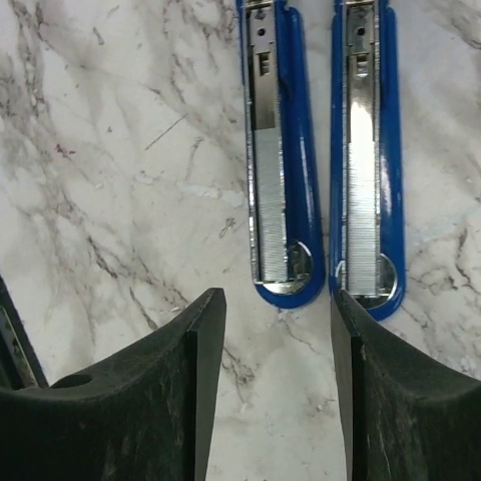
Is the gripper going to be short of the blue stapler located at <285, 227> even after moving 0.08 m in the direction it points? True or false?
False
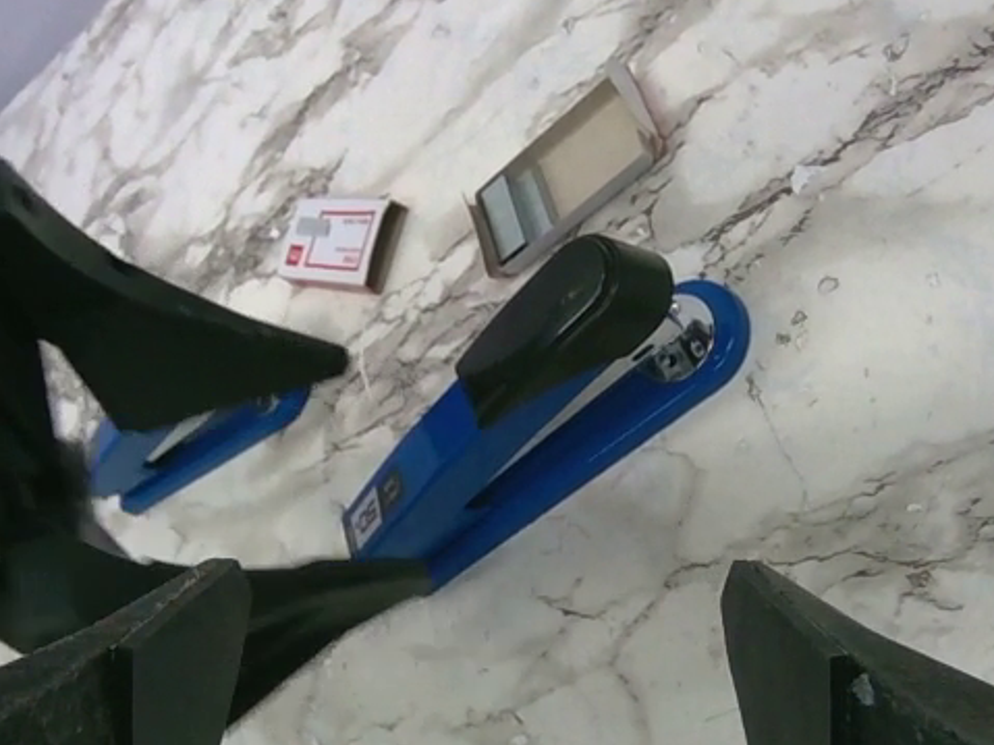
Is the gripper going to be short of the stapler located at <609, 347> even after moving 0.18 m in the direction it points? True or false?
False
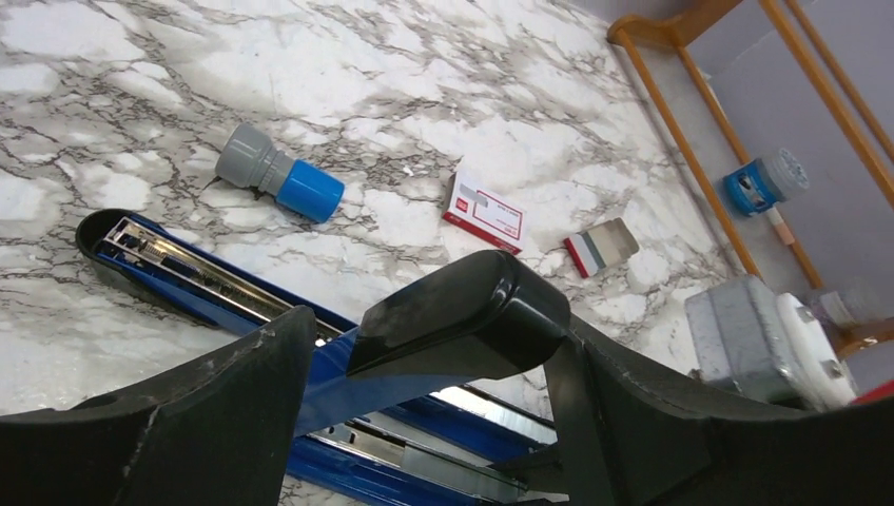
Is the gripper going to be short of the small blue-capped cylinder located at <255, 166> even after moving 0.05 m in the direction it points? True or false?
True
